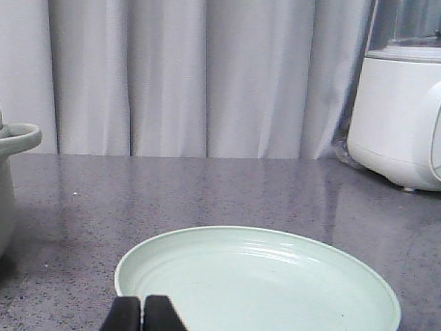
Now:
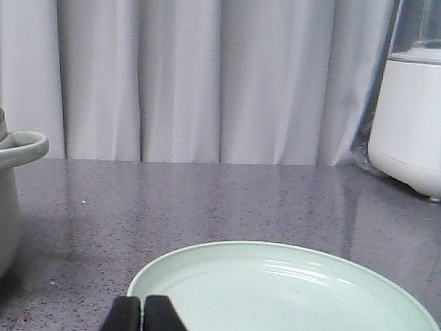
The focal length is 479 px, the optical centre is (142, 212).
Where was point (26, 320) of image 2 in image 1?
[22, 298]
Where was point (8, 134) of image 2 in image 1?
[3, 126]
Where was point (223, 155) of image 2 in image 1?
[210, 150]
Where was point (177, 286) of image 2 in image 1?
[162, 267]
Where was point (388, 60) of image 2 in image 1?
[365, 57]
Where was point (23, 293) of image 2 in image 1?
[19, 275]
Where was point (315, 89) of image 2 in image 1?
[297, 86]
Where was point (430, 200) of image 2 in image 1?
[405, 190]
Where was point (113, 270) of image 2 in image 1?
[103, 254]
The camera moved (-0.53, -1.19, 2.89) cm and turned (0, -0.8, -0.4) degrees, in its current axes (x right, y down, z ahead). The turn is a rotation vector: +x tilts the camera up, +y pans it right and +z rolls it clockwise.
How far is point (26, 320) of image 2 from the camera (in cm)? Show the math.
Same point in image 1: (22, 298)
Lens distortion: small
With the camera's turn undone = (22, 298) rotated by (0, 0.8, 0.4) degrees = (28, 297)
Disparity in y = 297 - 320 = -23 px
Pixels from centre = 297 - 212 = 85 px
Depth = (focal length × move down - pixels from centre × move ahead) / disparity = (479 × (-1.19) - 85 × 2.89) / (-23) = (-570.01 - 245.65) / (-23) = -815.66 / (-23) = 35.5 cm
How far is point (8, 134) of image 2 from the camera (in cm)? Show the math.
Same point in image 1: (3, 126)
Lens distortion: small
With the camera's turn undone = (3, 126) rotated by (0, 0.8, 0.4) degrees = (11, 125)
Disparity in y = 125 - 134 = -9 px, too small to triangulate
Depth by eye ≈ 36.2 cm
